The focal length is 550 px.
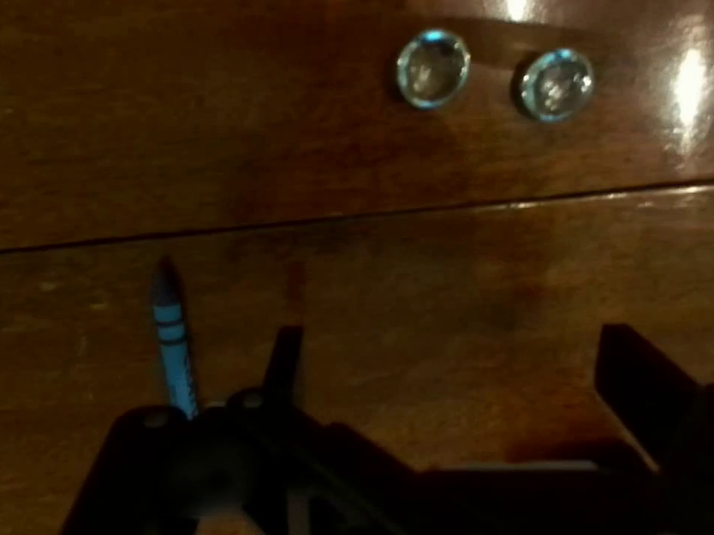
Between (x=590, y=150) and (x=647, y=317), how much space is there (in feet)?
0.207

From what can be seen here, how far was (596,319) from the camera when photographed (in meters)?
0.180

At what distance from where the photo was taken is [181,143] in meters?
0.146

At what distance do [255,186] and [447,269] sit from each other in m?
0.063

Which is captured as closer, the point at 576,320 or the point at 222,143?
the point at 222,143

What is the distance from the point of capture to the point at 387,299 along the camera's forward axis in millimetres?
170

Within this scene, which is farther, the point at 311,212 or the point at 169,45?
the point at 311,212

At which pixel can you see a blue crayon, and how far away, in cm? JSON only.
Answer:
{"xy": [174, 341], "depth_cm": 16.8}

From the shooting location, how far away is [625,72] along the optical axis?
0.148 m

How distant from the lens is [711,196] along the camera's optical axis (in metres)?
0.165

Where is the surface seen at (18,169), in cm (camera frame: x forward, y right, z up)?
(14.5, -9.0, 2.6)

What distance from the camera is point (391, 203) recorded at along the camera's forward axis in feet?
0.518

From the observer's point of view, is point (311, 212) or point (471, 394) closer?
point (311, 212)

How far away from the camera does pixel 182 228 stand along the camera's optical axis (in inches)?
6.13

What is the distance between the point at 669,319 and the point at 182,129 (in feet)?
0.536

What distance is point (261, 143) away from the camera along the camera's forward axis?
14.8 cm

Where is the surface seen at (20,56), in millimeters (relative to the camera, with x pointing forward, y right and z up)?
(134, -83, 52)

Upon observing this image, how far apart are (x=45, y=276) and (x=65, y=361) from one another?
0.030 metres
